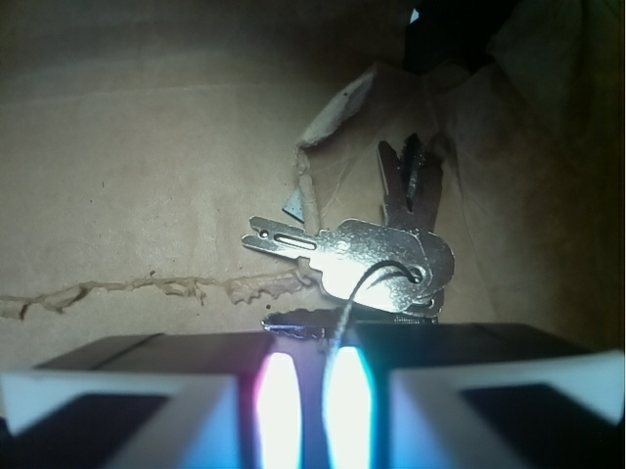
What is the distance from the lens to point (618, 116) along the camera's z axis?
0.063 meters

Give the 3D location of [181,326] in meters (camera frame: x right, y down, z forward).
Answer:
(-0.031, 0.023, 0.084)

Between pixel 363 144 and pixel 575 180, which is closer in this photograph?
pixel 575 180

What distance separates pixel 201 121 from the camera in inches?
3.94

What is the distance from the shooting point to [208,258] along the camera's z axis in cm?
9.0

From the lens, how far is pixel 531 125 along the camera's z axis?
0.084 meters

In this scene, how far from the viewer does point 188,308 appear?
86 mm

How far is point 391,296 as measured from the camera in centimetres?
8.9

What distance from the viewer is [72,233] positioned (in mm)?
85

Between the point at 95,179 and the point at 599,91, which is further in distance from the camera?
the point at 95,179

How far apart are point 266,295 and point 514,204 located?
0.078 meters

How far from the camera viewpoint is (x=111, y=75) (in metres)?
0.097

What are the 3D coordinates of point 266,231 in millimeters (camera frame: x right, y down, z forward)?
(-9, -2, 94)

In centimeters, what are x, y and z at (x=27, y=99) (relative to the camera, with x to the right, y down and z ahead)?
(-8.4, -4.3, 9.2)

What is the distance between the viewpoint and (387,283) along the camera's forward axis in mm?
90

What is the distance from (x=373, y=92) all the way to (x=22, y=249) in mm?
111

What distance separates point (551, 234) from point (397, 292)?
4.8 centimetres

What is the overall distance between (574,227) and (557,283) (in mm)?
17

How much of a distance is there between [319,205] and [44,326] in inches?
3.16

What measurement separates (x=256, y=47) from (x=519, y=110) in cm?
8.3

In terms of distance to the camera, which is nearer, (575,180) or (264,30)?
(575,180)
